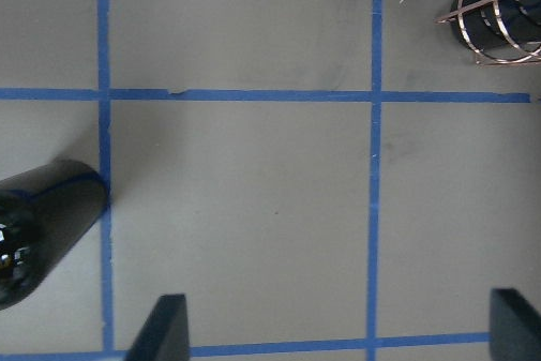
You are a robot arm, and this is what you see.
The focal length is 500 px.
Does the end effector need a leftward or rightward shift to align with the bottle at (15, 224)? left
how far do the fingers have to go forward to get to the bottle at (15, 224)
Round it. approx. 0.12 metres
